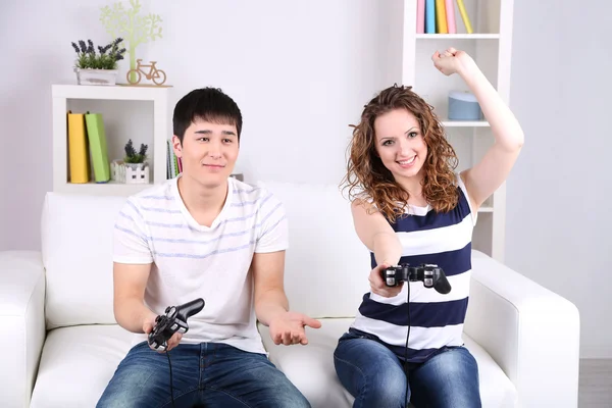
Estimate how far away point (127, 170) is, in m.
3.22
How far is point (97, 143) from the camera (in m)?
3.20
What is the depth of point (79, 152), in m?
3.18
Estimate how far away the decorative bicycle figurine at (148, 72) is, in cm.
331.8
